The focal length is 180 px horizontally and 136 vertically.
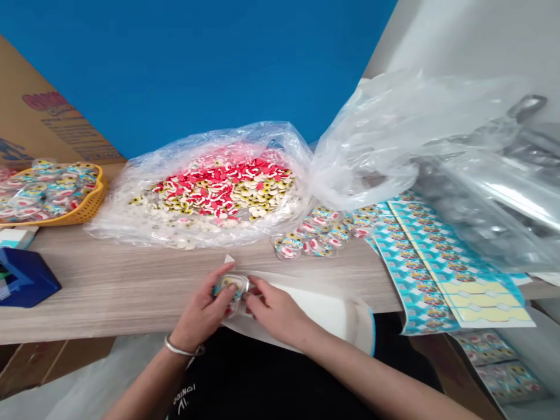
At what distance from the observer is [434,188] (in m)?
0.51

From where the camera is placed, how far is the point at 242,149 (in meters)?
0.45

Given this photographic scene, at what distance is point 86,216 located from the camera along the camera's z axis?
14.54 inches

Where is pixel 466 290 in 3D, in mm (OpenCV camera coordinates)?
(356, 209, 413)

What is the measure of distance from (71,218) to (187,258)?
29.5cm

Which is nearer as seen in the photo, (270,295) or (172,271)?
(270,295)

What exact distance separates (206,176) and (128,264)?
13.19 inches

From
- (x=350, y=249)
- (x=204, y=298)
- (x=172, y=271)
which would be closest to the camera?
(x=204, y=298)

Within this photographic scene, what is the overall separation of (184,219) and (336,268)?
381 mm

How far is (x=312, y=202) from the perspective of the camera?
450 millimetres

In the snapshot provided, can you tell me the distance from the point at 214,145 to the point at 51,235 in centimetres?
50.2

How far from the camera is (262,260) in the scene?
15.82 inches

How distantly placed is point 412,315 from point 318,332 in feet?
0.77

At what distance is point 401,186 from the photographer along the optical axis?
19.52 inches

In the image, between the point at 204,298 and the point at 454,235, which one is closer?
the point at 204,298

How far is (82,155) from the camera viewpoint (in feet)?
1.59

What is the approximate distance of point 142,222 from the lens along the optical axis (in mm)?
404

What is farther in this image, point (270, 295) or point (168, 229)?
point (168, 229)

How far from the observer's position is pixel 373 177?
0.59m

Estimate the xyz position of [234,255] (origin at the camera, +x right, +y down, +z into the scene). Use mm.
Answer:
(-104, 137, 400)

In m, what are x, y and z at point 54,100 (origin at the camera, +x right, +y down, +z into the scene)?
(-0.512, -0.331, 0.336)

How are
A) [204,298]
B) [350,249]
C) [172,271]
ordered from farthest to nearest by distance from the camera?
[350,249]
[172,271]
[204,298]

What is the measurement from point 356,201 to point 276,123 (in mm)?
305
